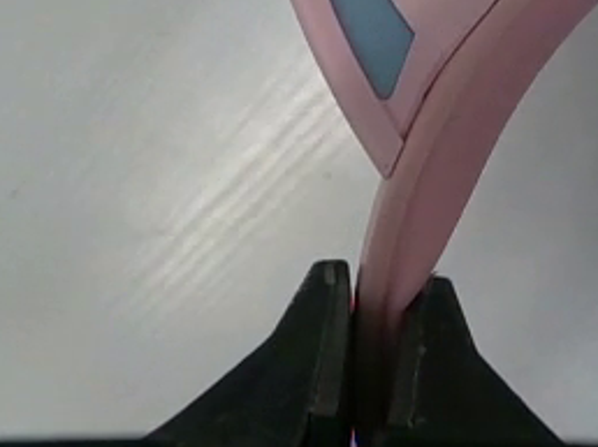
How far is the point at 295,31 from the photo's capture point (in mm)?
295

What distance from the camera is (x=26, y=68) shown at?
12.48 inches

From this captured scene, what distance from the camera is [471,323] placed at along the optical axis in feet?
1.01

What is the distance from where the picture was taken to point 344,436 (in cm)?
9.3

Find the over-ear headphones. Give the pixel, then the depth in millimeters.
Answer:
(483,54), 116 millimeters

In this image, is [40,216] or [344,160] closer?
[344,160]

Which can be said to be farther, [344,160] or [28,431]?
[28,431]

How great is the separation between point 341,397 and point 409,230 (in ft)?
0.11

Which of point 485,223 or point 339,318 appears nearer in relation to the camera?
point 339,318

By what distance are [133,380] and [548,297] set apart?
0.15 m

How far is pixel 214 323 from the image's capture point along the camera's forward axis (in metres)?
0.33

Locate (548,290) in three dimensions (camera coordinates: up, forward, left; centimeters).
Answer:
(-2.3, 30.1, -8.4)

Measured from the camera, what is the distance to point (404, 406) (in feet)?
0.29

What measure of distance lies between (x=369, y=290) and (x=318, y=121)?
7.19 inches

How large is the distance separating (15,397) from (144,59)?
5.37 inches

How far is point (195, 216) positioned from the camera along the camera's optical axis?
1.047 feet

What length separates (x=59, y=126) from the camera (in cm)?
32.0

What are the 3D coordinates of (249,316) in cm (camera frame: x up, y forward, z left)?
(-3.2, 32.5, 1.7)
